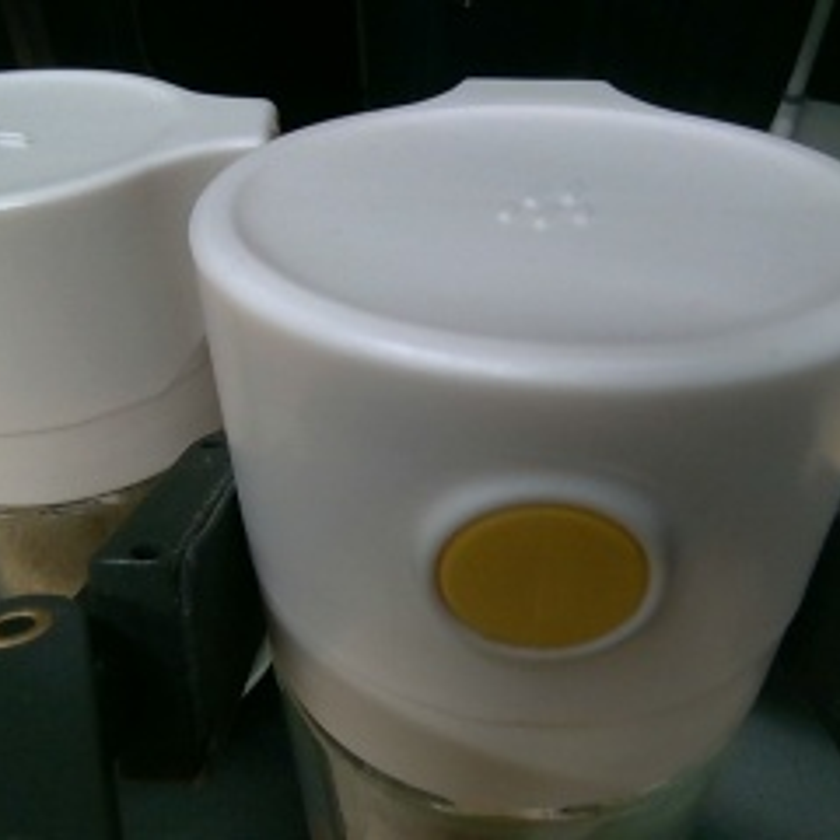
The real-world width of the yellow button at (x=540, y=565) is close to 0.5 inches.
